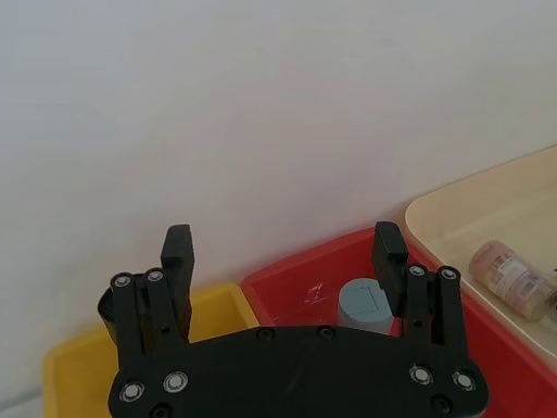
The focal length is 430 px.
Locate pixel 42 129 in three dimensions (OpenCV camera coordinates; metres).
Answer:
(-0.165, -0.056, 0.295)

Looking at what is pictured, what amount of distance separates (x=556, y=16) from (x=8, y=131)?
516mm

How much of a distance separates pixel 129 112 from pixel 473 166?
421 millimetres

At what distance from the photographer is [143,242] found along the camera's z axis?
0.381 metres

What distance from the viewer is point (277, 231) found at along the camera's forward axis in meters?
0.450

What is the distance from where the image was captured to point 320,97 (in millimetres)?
382

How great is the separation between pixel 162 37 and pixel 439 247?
41.6 cm

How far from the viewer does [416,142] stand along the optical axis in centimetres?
46.8

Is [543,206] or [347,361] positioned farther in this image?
[543,206]

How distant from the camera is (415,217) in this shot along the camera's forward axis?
20.29 inches

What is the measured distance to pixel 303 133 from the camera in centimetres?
39.5

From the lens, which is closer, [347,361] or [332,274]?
[347,361]

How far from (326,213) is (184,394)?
0.377 m

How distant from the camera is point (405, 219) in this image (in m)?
0.502

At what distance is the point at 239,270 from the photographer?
455mm

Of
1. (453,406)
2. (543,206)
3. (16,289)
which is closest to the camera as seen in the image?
(453,406)

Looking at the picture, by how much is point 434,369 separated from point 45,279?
0.340 m

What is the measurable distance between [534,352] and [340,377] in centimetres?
32.9

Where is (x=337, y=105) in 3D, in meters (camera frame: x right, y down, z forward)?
(0.054, -0.096, 0.394)

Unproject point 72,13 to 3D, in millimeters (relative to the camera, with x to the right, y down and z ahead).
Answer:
(-132, -125, 266)

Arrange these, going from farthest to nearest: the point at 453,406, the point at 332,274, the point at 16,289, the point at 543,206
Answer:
1. the point at 543,206
2. the point at 332,274
3. the point at 16,289
4. the point at 453,406

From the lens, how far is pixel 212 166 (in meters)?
0.372

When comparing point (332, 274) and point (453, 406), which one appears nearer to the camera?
point (453, 406)
